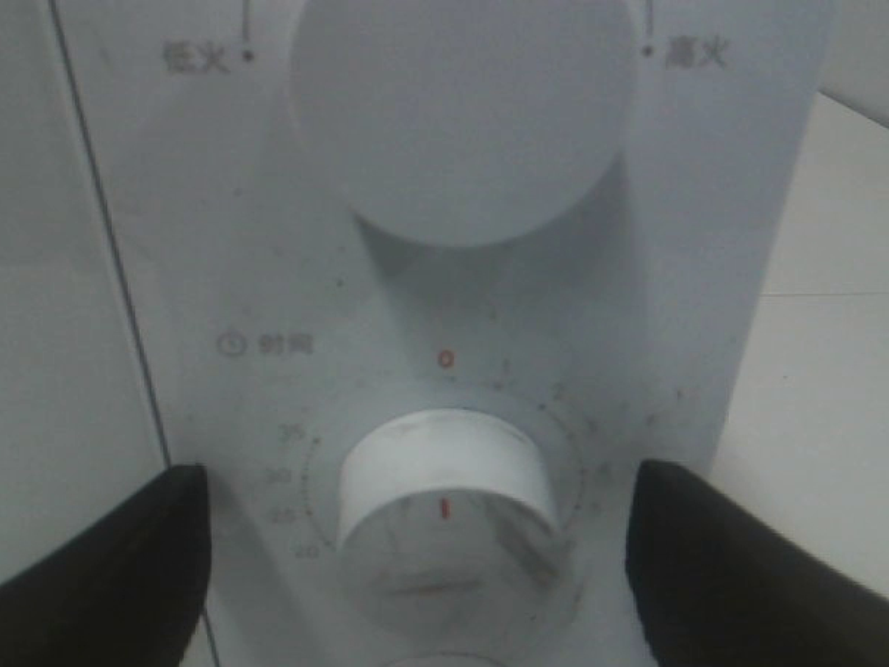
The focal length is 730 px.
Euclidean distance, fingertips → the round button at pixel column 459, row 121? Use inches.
~2.7 inches
